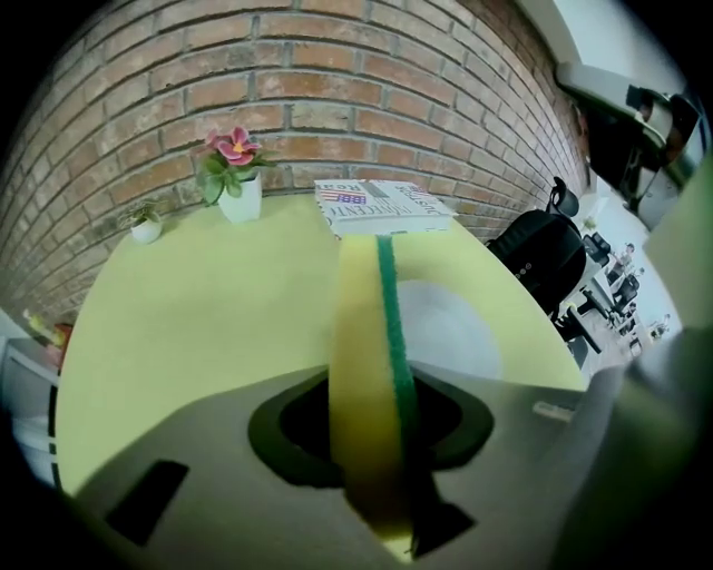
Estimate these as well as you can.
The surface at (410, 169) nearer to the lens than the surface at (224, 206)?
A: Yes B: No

B: No

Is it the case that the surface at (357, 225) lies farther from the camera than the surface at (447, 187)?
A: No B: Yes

A: No

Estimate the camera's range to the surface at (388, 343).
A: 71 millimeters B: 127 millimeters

A: 71 millimeters

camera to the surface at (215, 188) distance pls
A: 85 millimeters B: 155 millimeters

B: 155 millimeters

